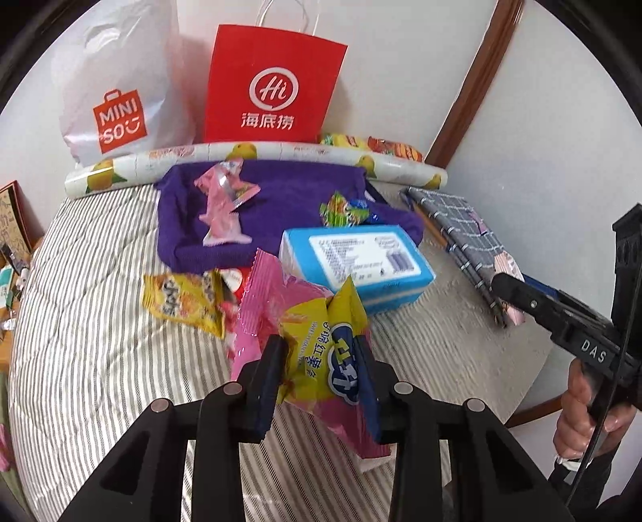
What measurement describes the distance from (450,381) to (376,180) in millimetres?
438

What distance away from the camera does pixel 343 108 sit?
0.50 metres

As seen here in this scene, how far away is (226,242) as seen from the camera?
249 mm

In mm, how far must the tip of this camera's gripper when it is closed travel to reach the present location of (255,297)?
44

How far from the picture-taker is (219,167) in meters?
0.29

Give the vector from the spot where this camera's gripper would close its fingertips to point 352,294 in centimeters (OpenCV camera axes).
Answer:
(2.0, -2.6, 0.1)

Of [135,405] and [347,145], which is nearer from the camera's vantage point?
[135,405]

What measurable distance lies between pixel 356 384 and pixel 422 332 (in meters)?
0.21

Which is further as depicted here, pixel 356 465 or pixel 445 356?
pixel 445 356

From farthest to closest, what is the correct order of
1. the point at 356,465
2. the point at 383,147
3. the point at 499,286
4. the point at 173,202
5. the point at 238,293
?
1. the point at 383,147
2. the point at 173,202
3. the point at 238,293
4. the point at 356,465
5. the point at 499,286

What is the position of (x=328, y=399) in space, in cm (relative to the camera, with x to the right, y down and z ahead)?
(0.6, 5.5, 10.4)

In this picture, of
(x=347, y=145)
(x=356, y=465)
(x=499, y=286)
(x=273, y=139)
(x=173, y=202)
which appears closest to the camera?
(x=499, y=286)

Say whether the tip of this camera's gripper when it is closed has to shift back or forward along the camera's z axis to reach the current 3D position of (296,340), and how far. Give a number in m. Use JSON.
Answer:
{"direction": "back", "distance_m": 0.020}

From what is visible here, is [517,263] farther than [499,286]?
Yes

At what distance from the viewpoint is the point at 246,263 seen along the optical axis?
0.809ft

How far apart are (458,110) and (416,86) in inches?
7.04

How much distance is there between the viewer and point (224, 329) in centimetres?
20.0

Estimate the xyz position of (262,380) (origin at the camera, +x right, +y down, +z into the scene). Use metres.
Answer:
(-0.020, 0.037, 0.084)

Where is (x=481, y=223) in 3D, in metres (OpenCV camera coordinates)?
(0.409, -0.139, 0.501)

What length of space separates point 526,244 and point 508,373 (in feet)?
1.43

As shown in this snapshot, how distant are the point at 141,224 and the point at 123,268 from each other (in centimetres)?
7.8

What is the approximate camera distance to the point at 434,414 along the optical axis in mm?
61

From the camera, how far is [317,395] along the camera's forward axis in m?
0.10

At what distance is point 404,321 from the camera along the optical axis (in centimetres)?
28.0

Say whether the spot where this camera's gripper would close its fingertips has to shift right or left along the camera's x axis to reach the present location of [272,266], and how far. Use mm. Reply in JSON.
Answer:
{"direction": "left", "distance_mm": 27}

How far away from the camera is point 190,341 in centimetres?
20.1

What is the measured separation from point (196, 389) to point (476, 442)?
19.9cm
